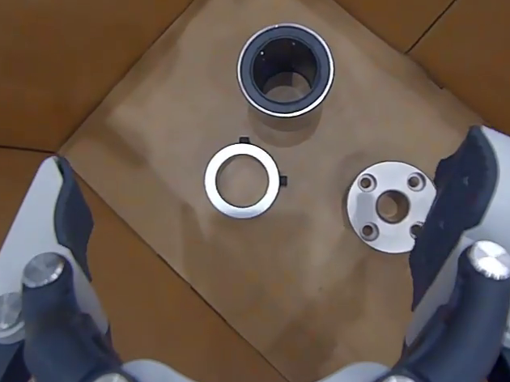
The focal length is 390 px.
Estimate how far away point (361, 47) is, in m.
0.269
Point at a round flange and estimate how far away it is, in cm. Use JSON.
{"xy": [401, 188], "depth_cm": 23.4}
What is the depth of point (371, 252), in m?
0.255
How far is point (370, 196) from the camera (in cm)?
23.6
